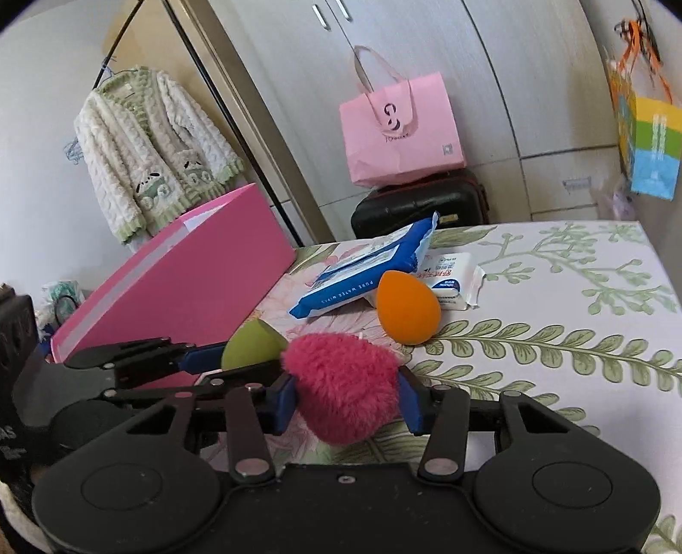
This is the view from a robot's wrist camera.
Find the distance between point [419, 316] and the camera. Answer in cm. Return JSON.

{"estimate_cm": 18.7}

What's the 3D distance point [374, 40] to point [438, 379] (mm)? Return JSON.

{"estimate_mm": 917}

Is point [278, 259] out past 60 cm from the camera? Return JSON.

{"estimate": false}

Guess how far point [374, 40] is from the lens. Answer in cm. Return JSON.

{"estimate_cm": 72.0}

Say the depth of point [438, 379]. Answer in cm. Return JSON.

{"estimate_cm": 17.1}

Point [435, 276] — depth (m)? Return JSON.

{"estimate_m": 0.215}

